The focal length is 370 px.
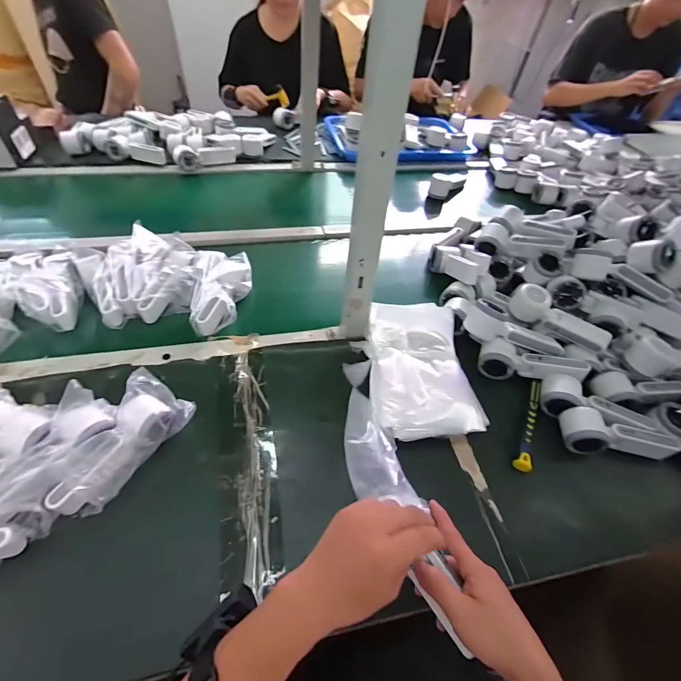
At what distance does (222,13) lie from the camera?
176.6 centimetres

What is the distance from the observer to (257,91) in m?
1.335

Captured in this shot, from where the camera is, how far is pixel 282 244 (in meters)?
0.871

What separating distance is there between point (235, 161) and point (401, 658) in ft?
3.982

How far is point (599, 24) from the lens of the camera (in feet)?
4.467

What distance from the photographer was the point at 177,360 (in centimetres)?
62.5

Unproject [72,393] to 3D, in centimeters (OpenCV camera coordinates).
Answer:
(-35.9, 7.1, 49.0)

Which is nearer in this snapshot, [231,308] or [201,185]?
[231,308]

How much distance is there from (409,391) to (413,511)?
0.221m

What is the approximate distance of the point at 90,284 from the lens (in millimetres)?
674

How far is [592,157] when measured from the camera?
1149mm

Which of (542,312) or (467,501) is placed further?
(542,312)

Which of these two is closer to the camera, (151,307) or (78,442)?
(78,442)

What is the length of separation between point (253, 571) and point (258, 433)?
0.572ft

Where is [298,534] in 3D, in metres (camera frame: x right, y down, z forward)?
(-0.053, 0.244, 0.459)

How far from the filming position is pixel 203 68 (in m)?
1.944

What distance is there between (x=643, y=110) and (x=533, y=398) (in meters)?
1.708

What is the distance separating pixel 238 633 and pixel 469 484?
1.148 feet

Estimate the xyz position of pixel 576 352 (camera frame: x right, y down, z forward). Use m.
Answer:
(0.414, 0.020, 0.641)

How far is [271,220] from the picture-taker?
3.929 feet

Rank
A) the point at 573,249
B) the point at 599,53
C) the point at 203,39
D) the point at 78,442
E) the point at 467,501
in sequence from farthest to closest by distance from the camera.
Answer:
1. the point at 203,39
2. the point at 599,53
3. the point at 573,249
4. the point at 467,501
5. the point at 78,442

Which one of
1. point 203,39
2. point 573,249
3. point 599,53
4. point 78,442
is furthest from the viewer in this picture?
point 203,39

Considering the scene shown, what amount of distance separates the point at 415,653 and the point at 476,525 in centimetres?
22.5
